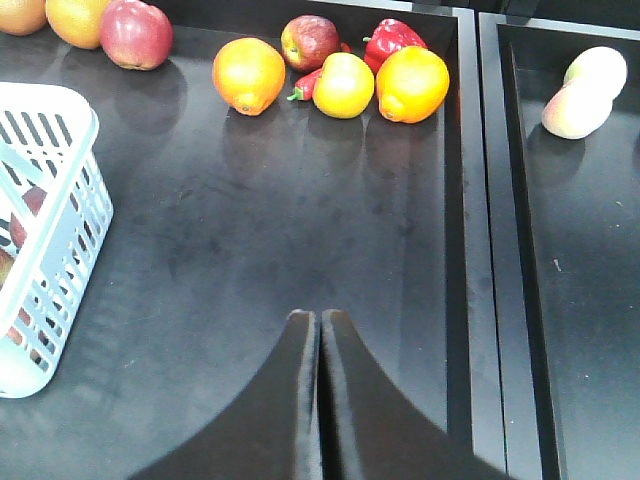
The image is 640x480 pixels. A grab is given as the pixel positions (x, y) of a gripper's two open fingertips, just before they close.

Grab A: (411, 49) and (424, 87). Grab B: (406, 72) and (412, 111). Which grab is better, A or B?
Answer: A

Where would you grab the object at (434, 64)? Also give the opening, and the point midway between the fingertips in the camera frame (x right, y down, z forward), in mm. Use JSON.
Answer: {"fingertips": [[388, 53], [442, 80]], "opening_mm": 82, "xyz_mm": [119, -201, 634]}

